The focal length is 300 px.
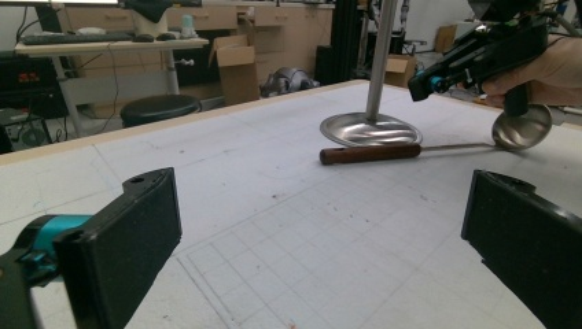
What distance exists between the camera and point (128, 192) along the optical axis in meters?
0.075

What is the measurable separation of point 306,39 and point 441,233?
319.1 cm

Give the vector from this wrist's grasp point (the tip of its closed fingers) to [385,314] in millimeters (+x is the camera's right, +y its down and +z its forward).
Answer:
(48, 84, 68)

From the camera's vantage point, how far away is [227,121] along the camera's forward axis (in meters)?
0.494

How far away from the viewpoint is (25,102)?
213.1cm

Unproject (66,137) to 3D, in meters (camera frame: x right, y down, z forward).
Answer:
(-1.372, -0.164, 1.805)

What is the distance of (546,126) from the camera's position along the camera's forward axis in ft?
1.223

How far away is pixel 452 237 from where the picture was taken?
24.6cm

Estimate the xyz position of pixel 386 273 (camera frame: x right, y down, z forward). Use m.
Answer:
(0.067, 0.077, 0.211)

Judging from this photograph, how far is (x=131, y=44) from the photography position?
1.460 metres

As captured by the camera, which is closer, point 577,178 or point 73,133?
point 577,178

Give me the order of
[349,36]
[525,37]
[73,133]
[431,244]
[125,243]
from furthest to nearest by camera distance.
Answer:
[349,36], [73,133], [525,37], [431,244], [125,243]

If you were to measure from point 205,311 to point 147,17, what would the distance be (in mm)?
1725

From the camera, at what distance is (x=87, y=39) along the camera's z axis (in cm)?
145.0

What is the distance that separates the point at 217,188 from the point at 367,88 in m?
0.556

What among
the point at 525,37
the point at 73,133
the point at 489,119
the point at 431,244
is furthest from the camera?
the point at 73,133

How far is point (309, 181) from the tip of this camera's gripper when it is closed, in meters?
0.210

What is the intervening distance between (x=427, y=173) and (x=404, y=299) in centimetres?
19.3

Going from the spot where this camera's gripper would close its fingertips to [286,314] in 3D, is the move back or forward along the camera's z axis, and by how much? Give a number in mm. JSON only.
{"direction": "forward", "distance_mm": 66}

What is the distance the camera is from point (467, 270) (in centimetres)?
21.4

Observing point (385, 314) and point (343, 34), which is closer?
point (385, 314)

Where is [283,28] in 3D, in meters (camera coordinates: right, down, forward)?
(-0.076, -1.333, 2.898)

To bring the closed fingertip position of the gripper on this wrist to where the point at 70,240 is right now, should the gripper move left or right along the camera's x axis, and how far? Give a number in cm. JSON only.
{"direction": "left", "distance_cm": 4.9}

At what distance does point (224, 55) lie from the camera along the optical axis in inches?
84.77

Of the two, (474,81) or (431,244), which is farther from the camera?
(474,81)

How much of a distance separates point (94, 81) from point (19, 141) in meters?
0.535

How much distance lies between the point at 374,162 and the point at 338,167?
5.0 cm
